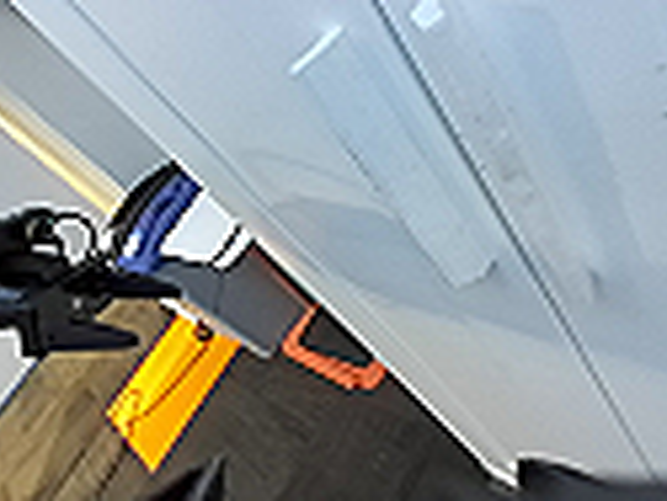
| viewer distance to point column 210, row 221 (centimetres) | 129 |
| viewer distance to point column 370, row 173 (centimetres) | 29 |
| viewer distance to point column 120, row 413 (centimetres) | 207 |
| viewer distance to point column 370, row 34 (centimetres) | 24 |
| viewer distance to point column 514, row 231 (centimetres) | 29 |
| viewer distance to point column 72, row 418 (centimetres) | 229 |
